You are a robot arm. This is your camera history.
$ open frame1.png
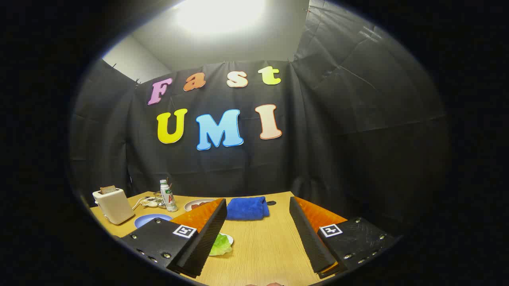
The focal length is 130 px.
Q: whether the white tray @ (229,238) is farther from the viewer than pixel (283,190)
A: nope
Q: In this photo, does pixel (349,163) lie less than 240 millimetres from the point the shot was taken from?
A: nope
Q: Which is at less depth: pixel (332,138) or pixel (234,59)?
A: pixel (332,138)
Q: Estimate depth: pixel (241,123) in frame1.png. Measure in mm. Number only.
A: 934
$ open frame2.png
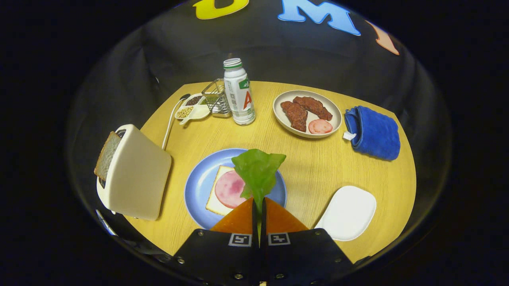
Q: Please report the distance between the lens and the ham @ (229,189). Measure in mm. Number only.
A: 234
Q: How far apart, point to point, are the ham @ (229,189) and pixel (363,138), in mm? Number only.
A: 338
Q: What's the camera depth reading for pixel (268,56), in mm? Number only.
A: 437
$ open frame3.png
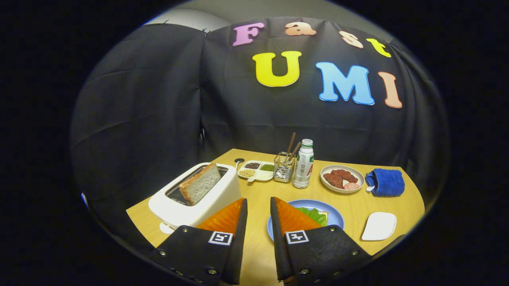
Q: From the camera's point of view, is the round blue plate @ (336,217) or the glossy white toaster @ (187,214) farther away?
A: round blue plate
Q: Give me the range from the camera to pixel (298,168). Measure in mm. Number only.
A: 442
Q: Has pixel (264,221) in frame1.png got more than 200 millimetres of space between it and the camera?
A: yep
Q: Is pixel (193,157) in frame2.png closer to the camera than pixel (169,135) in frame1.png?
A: yep
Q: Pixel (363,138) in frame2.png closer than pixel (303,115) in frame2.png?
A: yep
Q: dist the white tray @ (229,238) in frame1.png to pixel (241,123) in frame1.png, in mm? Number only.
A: 824
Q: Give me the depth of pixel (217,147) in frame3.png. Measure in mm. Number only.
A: 999
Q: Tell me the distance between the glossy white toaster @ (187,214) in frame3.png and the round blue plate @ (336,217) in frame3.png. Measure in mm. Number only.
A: 355
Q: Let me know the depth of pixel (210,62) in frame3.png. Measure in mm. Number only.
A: 749
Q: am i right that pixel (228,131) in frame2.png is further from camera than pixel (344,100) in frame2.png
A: nope
